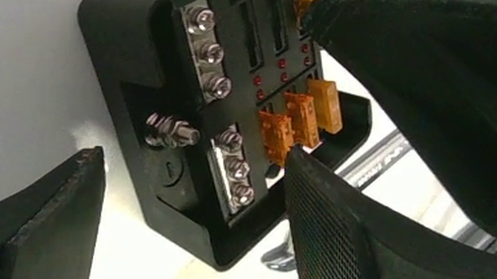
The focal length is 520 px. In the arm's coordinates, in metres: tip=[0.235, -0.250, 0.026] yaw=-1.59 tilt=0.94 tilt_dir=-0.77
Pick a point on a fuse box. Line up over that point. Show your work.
Fuse box: at (194, 89)
Spot straight below the gripper: (172, 153)
Error right in the picture ≈ 0.002 m
Error up in the picture ≈ 0.020 m
Picture right, in the arm's axes = (cos(yaw), sin(yaw)) = (cos(-1.59), sin(-1.59)) = (-0.019, -1.000)
Picture up, in the arm's axes = (-sin(yaw), cos(yaw)) = (1.000, -0.019)
Move = error right × picture right + error up × picture up = 0.002 × (-0.019, -1.000) + 0.020 × (1.000, -0.019) = (0.020, -0.002) m
New position = tip + move = (0.235, -0.250) + (0.020, -0.002) = (0.255, -0.252) m
Distance to move = √(0.020² + (-0.002)²) = 0.02010 m
Lined up to begin with (within 0.02 m)? 0.02010 ≥ 0.02, so no
